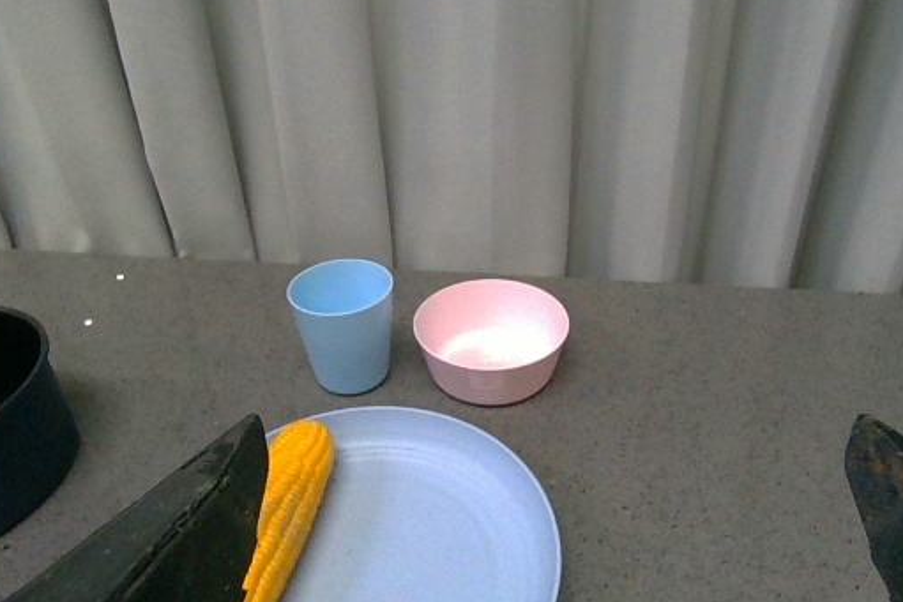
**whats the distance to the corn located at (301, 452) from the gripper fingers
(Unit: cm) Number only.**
35.7

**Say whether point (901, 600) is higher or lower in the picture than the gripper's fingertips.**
lower

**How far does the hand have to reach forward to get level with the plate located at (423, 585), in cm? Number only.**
17.6

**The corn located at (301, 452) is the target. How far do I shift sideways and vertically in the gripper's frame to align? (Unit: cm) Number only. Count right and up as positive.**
-12.0, -23.7

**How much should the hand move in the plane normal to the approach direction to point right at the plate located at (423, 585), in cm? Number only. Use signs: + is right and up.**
-4.3, -27.6

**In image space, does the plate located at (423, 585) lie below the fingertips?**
yes

